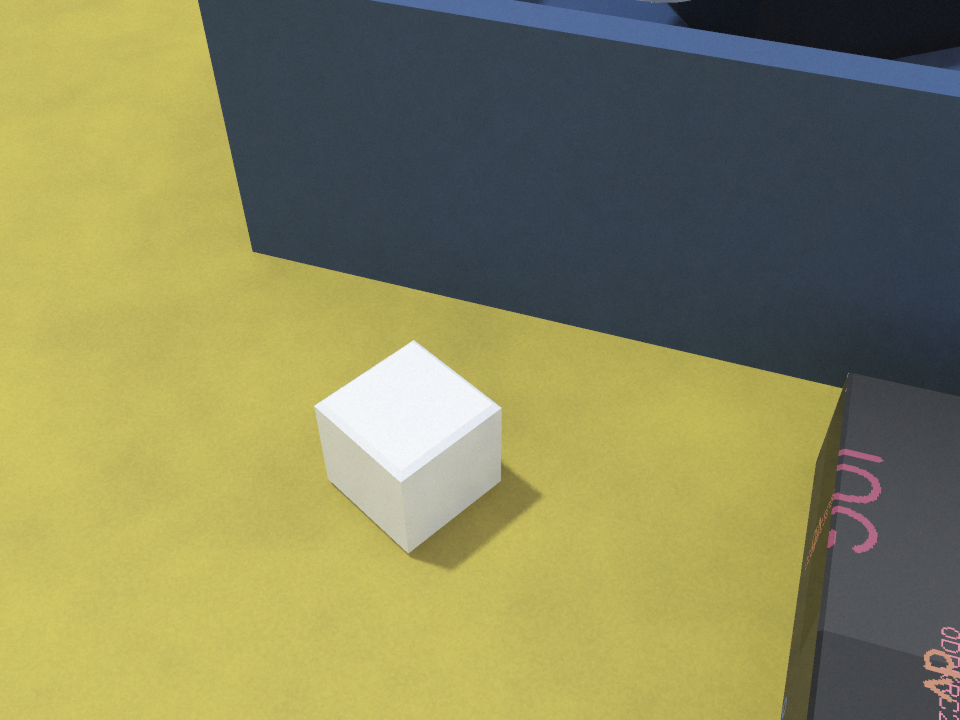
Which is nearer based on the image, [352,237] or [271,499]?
[271,499]

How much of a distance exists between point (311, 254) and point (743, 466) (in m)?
0.117

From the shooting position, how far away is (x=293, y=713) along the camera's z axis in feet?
0.598

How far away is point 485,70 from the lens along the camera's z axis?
20.6 centimetres

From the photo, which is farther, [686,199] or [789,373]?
[789,373]

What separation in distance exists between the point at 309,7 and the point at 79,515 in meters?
0.112

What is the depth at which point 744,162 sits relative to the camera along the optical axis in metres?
0.201

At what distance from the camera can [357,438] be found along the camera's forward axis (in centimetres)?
19.3

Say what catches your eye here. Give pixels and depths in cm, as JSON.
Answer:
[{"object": "cube", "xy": [411, 443], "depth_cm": 19.1}]

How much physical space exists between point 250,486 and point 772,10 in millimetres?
197

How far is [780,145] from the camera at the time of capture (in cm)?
19.6

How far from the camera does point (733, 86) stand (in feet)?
0.627

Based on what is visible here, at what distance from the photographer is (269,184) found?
0.816 ft

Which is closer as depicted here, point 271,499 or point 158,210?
point 271,499

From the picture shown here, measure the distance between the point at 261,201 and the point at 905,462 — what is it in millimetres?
156

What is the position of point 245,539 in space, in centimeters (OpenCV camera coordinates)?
(-4.6, 3.6, 20.7)

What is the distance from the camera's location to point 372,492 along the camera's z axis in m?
0.200

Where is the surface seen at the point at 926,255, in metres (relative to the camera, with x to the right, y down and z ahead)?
(0.087, -0.020, 0.202)
